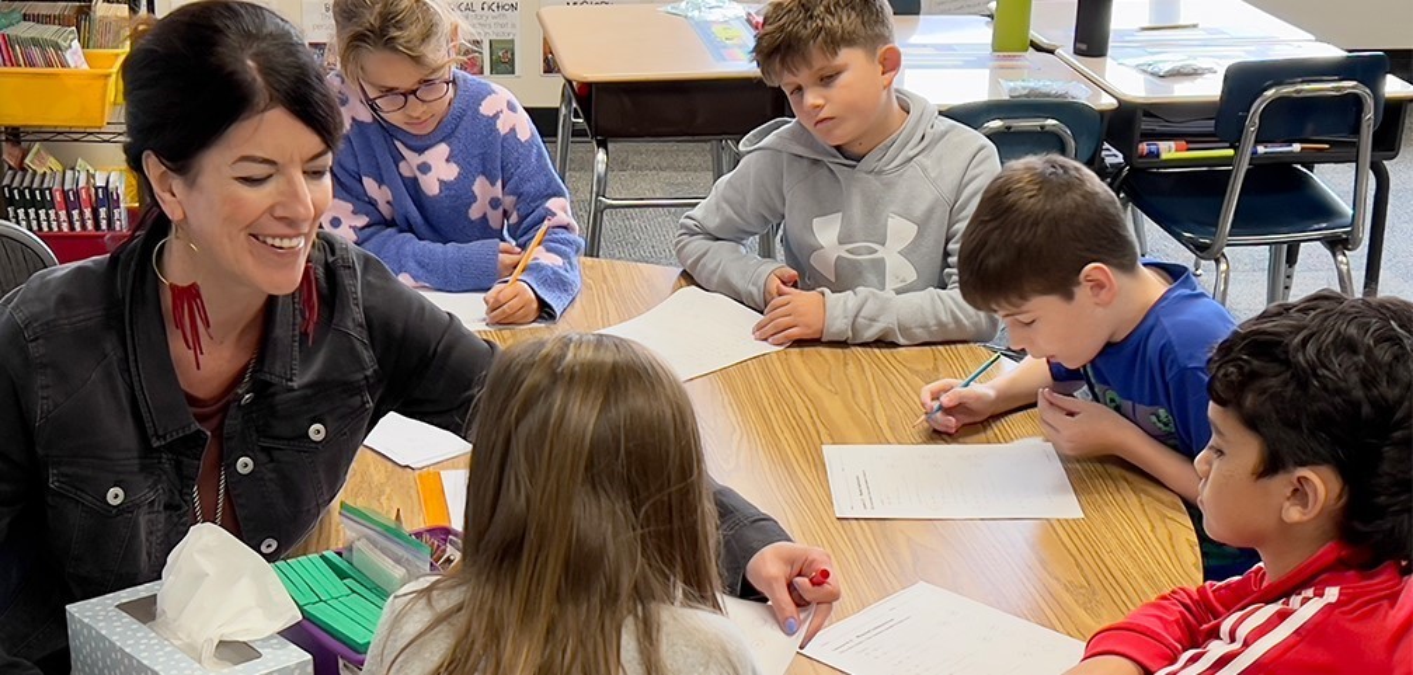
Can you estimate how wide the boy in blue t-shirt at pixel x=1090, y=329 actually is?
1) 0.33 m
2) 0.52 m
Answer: 1
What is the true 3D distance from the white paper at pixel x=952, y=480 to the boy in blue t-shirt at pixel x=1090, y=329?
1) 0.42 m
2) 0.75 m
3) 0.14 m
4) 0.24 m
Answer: 4
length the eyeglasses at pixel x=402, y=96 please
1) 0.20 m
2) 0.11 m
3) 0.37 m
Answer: 2
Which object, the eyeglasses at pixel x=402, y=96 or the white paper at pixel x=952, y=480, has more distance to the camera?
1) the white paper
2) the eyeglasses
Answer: 2
